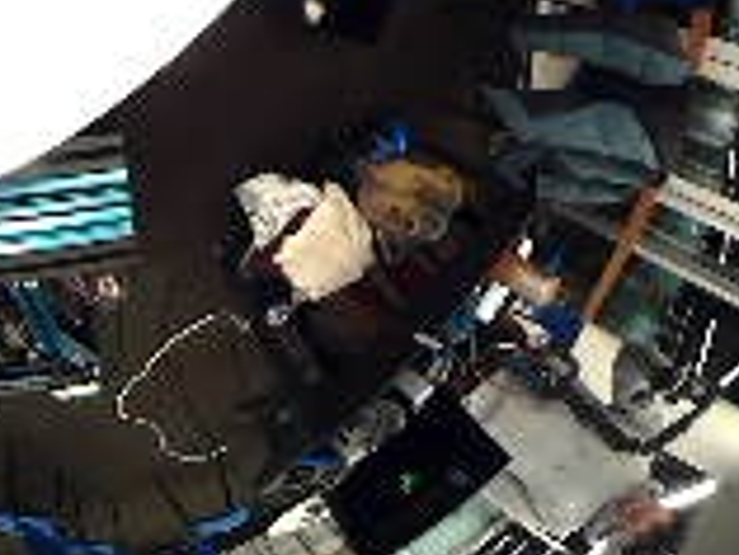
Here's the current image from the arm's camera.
3D dist point [327, 54] to point [49, 91] (mm) ... 1026
distance between point [604, 16] and point [600, 373] (mm) ... 2538
depth difference (point [327, 54] farther than point [171, 77]) (mm) ... 236
nearer of point [49, 91] and point [604, 16] ... point [49, 91]
nearer of point [600, 373] and point [251, 275] ... point [251, 275]
